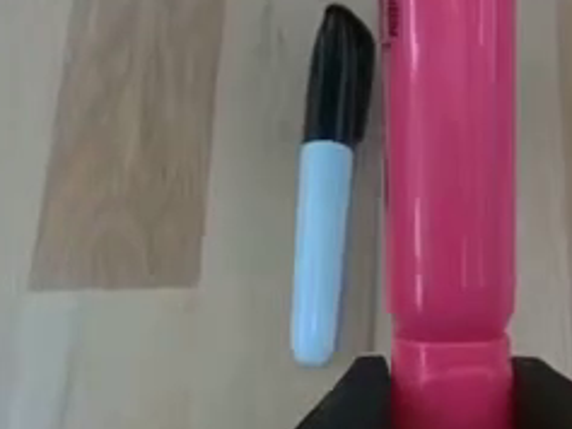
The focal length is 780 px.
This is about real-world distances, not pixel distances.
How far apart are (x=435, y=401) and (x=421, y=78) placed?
0.039 m

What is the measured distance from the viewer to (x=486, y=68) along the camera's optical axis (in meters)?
0.091

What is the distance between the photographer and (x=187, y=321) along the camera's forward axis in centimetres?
18.9

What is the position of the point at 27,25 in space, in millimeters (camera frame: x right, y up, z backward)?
(-72, 53, -234)

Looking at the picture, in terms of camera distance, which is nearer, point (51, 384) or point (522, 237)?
point (522, 237)

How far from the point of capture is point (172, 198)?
201 millimetres

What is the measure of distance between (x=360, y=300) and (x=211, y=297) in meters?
0.036

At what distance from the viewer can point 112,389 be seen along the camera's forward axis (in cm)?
18.9

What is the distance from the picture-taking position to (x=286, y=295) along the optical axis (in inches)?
7.25

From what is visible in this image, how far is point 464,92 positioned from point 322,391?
0.100m

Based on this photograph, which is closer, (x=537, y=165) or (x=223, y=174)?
(x=537, y=165)

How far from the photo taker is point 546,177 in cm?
17.5

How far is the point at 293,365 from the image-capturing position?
178mm

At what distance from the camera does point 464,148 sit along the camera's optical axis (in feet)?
0.299

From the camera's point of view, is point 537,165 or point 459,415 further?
point 537,165

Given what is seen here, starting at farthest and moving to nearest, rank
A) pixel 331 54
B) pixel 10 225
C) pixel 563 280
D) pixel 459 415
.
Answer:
pixel 10 225 > pixel 331 54 > pixel 563 280 > pixel 459 415

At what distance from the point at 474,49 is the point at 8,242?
154 millimetres

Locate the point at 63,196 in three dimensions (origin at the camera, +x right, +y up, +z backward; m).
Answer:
(-0.057, 0.004, -0.211)

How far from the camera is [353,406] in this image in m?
0.086

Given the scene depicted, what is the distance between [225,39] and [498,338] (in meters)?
0.141

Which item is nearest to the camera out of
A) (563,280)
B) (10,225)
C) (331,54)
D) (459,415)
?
(459,415)

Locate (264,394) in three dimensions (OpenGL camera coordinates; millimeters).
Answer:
(-5, -41, -178)

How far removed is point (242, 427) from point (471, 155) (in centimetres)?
10.7
